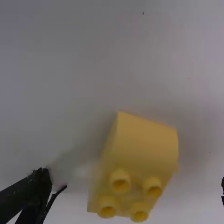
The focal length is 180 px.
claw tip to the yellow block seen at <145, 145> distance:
2.7 cm.
